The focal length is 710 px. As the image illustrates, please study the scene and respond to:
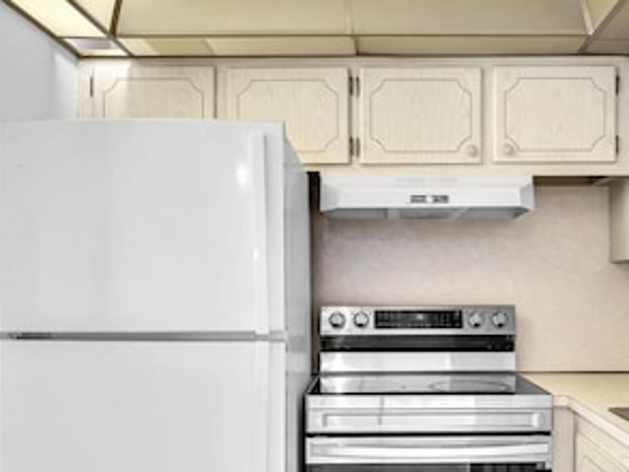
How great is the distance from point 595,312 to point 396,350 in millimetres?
856

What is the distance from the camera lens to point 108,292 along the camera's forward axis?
1.96 m

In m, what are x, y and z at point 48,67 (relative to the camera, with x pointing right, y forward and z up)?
(-0.89, 2.59, 0.56)

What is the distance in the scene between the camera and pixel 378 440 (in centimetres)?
214

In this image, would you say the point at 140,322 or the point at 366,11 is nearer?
the point at 140,322

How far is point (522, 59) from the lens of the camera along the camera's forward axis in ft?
8.51

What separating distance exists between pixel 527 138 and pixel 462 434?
112 cm

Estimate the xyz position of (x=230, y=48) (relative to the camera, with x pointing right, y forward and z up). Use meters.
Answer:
(-0.28, 2.63, 0.65)

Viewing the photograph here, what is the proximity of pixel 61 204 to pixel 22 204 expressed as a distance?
11cm

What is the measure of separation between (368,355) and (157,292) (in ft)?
3.53

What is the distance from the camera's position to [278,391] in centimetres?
191

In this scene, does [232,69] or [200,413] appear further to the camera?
[232,69]

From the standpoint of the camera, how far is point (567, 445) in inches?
84.7

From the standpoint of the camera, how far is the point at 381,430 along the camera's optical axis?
215 centimetres

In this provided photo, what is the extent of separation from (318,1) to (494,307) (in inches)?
51.5

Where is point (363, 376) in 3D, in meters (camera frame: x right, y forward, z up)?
(0.20, 2.72, -0.55)

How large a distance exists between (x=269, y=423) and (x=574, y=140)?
5.00 feet

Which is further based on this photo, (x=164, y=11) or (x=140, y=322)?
(x=164, y=11)

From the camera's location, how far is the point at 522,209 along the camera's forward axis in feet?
8.25

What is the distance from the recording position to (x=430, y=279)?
2.89m

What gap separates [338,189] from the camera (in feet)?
8.49
